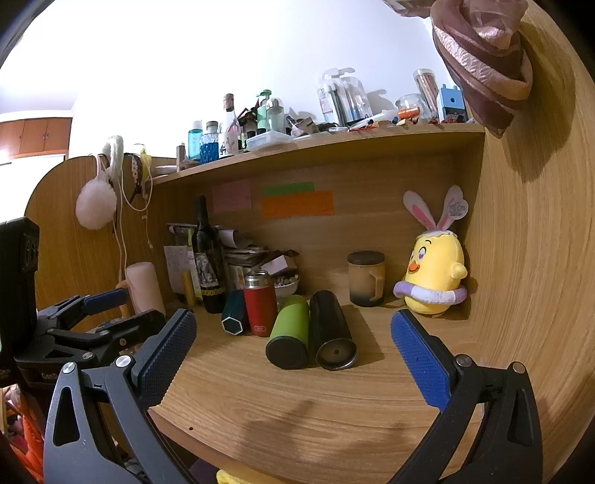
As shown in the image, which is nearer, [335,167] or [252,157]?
[252,157]

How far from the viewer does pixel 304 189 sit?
60.0 cm

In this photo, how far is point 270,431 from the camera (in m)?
0.210

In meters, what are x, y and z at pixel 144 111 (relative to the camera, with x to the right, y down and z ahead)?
(-0.709, -0.642, 0.776)

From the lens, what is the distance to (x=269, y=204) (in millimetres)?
647

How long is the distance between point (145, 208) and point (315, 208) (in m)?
0.477

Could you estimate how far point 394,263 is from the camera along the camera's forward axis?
553 mm

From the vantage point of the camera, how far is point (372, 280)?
19.14 inches

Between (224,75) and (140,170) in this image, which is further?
(224,75)

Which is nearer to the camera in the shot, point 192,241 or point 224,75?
point 192,241

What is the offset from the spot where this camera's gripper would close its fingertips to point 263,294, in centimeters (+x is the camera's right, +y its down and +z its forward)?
(-5.8, 5.2, 29.3)

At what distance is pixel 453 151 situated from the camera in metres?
0.388

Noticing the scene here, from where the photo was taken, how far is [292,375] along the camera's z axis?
1.046ft

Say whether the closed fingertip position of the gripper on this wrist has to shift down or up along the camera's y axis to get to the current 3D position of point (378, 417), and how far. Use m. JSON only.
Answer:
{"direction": "down", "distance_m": 0.174}

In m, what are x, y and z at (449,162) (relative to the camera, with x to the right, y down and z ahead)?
(0.381, -0.207, 0.439)

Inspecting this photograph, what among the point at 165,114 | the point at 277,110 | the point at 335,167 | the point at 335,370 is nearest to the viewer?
the point at 335,370

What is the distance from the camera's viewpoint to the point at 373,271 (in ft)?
1.598

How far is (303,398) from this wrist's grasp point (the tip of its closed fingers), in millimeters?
220

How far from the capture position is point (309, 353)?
35.6 centimetres

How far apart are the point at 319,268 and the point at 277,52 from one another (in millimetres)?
698

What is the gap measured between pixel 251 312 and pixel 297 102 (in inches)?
22.16

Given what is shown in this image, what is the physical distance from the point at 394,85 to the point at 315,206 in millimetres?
412

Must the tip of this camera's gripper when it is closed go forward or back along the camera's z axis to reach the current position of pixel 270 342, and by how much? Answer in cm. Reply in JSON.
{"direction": "forward", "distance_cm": 19.6}

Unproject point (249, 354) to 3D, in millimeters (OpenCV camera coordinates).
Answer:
(-81, 196, 379)

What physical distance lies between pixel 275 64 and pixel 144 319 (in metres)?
0.753

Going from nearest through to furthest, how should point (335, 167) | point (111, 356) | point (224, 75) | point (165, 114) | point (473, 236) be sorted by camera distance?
point (111, 356)
point (473, 236)
point (335, 167)
point (224, 75)
point (165, 114)

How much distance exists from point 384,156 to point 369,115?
0.360 feet
